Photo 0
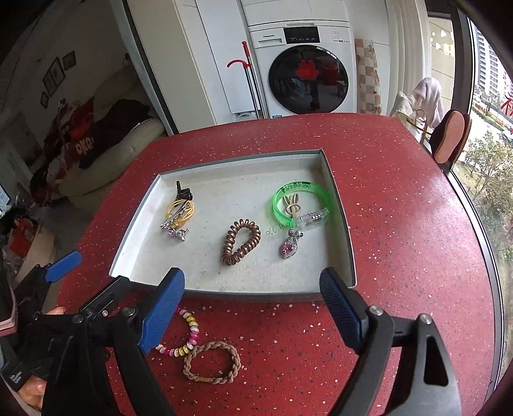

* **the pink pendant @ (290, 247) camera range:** 0.21 meters
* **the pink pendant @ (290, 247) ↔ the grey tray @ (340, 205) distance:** 0.07 meters
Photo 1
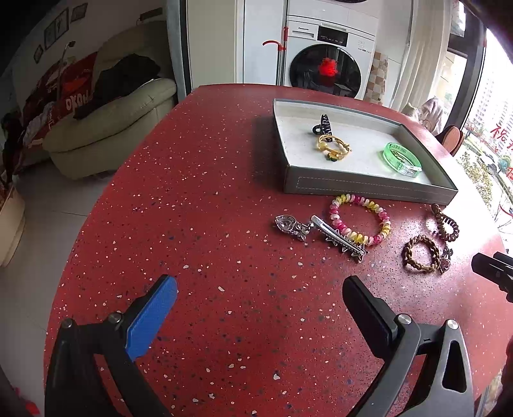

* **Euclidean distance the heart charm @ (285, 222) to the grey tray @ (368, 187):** 0.11 meters
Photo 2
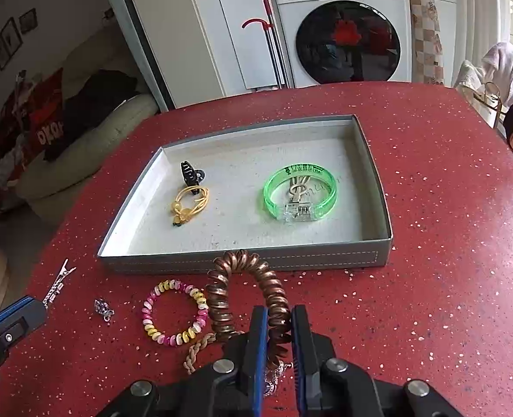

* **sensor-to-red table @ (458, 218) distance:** 0.21 meters
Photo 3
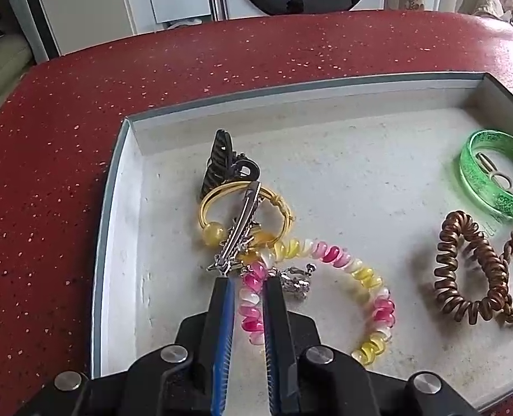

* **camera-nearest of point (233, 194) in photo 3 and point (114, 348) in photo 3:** Point (114, 348) in photo 3
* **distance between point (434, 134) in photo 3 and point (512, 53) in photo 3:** 0.27 meters
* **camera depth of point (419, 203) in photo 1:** 0.21 meters
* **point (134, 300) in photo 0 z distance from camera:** 0.22 meters
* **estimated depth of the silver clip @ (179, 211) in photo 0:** 0.28 meters
